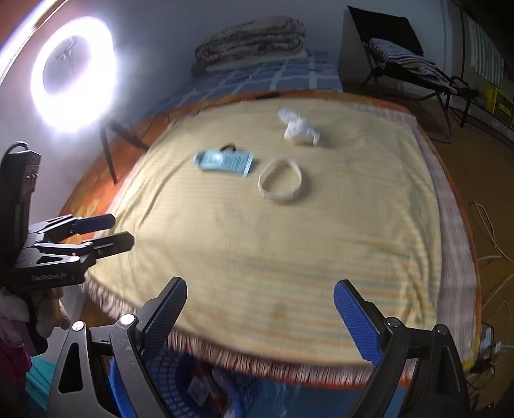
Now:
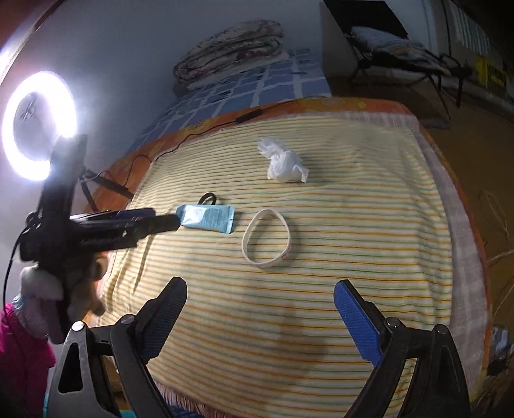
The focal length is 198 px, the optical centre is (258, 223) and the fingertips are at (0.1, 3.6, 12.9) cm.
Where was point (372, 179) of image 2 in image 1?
[371, 150]
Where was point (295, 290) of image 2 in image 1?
[304, 220]
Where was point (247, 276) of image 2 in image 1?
[261, 207]
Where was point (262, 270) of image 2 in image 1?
[275, 202]
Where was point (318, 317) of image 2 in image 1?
[324, 244]
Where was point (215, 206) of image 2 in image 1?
[235, 153]
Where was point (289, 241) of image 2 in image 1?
[301, 182]
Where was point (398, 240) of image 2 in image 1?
[392, 195]
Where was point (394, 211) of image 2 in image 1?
[389, 174]
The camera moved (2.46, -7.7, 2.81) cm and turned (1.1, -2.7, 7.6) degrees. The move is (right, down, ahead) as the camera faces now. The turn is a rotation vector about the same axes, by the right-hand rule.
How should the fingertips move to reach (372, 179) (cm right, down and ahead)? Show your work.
Same point in image 1: (371, 150)
Lens distortion: too large to triangulate
Estimated depth ≈ 23.3 cm
Right of the camera ≈ 15.4 cm
Down from the camera ≈ -5.9 cm
From the fingertips = (right, down, depth) - fingertips = (15.4, -5.9, 23.3) - (0.1, 3.6, 12.9) = (15.3, -9.5, 10.4) cm
Is that point where the fingertips would close? no
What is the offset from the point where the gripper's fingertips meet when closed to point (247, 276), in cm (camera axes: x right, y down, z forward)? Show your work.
Same point in image 1: (261, 207)
Lens distortion: small
With the camera's turn undone = (261, 207) rotated by (-1.1, 2.7, -7.6) degrees = (268, 210)
Disparity in y = 210 - 276 = -66 px
Pixels from centre = 210 - 223 = -13 px
Depth = (focal length * move down - pixels from centre * move ahead) / disparity = (198 * (-7.7) - (-13) * 2.81) / (-66) = (-1524.6 - (-36.53)) / (-66) = -1488.07 / (-66) = 22.5 cm
Right of the camera = (x - centre x) * depth / focal length = (247 - 258) * 22.5 / 198 = -1.2 cm
Down from the camera = (y - centre y) * depth / focal length = (276 - 223) * 22.5 / 198 = 6.0 cm
From the fingertips = (right, down, depth) - fingertips = (-1.2, 6.0, 22.5) - (0.1, 3.6, 12.9) = (-1.3, 2.4, 9.6) cm
Is that point where the fingertips would close? no
